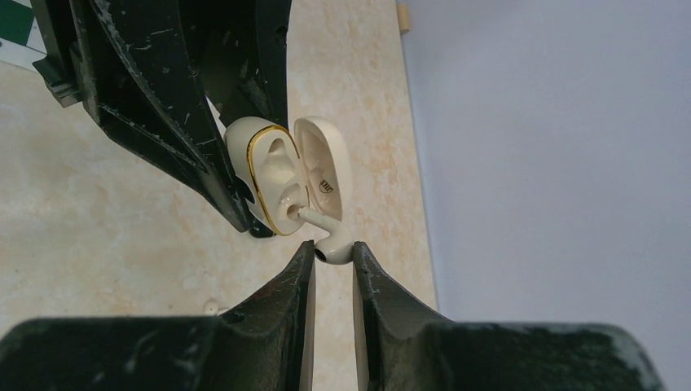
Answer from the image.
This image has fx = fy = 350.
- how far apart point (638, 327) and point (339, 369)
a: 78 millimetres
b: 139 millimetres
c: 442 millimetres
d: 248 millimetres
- c
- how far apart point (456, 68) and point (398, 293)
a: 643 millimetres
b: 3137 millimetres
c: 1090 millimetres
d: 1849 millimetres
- a
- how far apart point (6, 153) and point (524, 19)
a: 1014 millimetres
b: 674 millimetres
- b
